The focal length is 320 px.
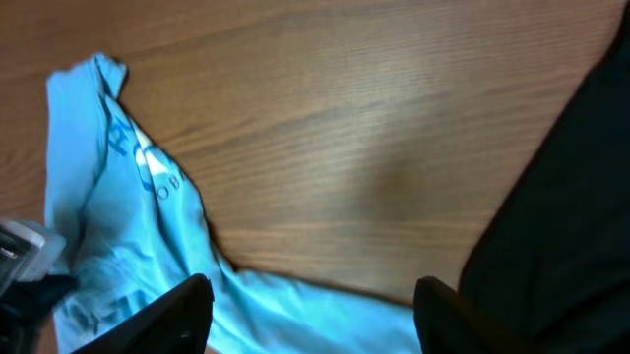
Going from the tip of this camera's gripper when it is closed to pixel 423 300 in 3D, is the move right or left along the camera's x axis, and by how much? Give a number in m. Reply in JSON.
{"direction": "right", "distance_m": 0.031}

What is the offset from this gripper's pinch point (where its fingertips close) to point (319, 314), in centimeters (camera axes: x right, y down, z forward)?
(0.8, 11.6, 25.1)

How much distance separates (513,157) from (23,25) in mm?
575

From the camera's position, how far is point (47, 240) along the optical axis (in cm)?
27.6

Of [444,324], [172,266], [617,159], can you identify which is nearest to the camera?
[444,324]

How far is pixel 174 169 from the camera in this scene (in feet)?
1.191

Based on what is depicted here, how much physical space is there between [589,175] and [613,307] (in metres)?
0.117

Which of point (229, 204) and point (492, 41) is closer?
point (492, 41)

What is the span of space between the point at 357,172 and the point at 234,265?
0.178m

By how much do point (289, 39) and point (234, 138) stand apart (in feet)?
0.389

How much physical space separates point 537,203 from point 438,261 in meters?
0.105

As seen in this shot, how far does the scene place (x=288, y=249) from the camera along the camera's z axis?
1.160 feet

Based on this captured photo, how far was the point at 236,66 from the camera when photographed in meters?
0.340

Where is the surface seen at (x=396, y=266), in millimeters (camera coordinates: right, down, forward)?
(88, 95, 332)

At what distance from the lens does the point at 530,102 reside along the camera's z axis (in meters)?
0.288

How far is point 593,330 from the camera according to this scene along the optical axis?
0.928 ft

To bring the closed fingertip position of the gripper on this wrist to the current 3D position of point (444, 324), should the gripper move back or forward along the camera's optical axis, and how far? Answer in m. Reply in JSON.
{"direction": "back", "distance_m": 0.020}

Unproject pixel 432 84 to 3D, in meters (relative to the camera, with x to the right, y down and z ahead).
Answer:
(0.115, -0.087, 0.303)

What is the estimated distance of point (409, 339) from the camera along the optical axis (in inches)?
12.92

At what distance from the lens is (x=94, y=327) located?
1.310 feet

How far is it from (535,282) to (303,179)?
24.3 cm

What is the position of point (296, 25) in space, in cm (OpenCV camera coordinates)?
(-1.5, -15.3, 32.2)

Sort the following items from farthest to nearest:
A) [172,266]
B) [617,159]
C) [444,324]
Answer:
[172,266], [617,159], [444,324]

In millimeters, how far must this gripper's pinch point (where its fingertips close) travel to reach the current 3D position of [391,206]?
244

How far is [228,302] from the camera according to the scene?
348mm

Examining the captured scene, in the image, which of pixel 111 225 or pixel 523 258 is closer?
pixel 523 258

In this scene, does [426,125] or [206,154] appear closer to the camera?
[426,125]
